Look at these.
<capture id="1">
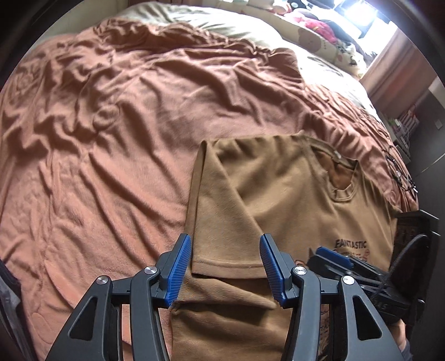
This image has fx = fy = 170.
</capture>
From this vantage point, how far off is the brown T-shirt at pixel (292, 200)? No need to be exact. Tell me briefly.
0.24 m, roughly.
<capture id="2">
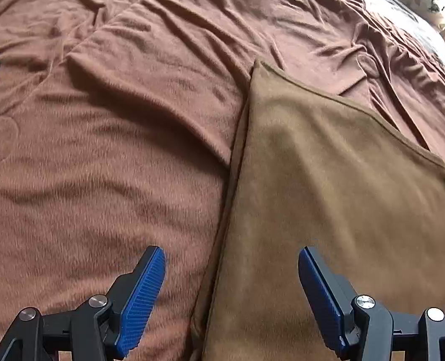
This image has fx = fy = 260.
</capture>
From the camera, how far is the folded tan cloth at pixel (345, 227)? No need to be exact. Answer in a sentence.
The folded tan cloth at pixel (345, 227) sits about 0.21 m away.
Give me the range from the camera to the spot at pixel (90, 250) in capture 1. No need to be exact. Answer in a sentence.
It's about 0.16 m away.
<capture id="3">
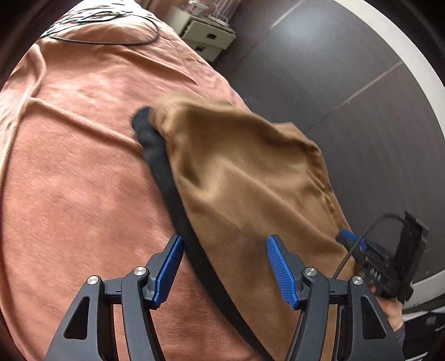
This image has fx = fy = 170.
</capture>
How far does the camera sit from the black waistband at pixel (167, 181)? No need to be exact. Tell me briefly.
Somewhere near 0.12 m.
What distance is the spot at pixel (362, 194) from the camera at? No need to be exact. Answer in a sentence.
The camera is 0.83 m from the spot at pixel (362, 194).
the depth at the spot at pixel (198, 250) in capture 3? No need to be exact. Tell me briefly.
Looks like 0.12 m.
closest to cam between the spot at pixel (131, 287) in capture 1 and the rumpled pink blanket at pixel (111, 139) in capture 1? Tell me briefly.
Closer: the spot at pixel (131, 287) in capture 1
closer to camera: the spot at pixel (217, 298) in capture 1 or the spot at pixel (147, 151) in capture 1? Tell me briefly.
Closer: the spot at pixel (217, 298) in capture 1
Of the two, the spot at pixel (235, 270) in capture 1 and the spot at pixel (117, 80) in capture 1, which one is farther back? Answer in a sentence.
The spot at pixel (117, 80) in capture 1 sits farther back.
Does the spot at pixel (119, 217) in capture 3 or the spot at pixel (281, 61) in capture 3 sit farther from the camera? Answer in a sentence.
My answer is the spot at pixel (281, 61) in capture 3.
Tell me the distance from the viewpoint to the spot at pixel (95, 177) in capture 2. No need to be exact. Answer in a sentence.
That's 0.18 m.
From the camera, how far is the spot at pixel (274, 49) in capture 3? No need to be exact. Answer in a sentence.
It's roughly 0.77 m from the lens.
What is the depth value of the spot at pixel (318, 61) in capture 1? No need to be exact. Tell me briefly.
About 0.69 m from the camera.
